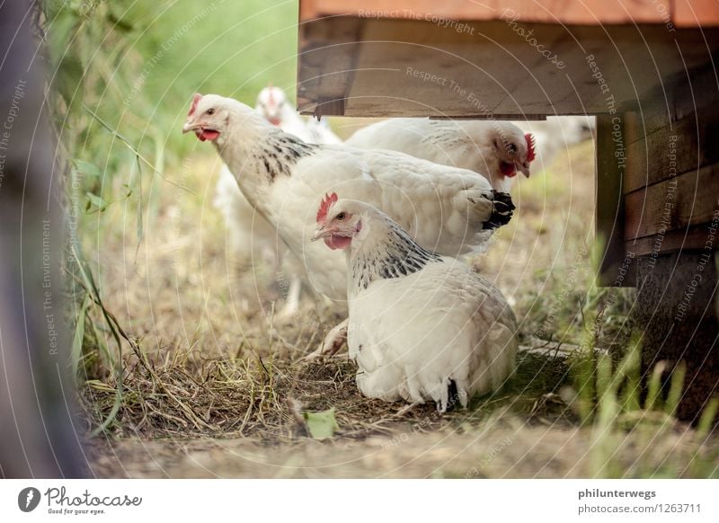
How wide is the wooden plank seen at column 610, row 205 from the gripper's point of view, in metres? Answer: about 0.036 m
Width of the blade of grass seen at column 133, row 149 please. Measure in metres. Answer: about 0.005 m
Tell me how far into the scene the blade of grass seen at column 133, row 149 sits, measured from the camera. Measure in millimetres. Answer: about 1386 mm
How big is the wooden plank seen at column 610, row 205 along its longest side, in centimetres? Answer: about 22.8 cm
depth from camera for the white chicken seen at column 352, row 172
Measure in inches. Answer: about 55.2 in
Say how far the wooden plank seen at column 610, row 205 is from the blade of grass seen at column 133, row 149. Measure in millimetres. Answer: about 630 mm
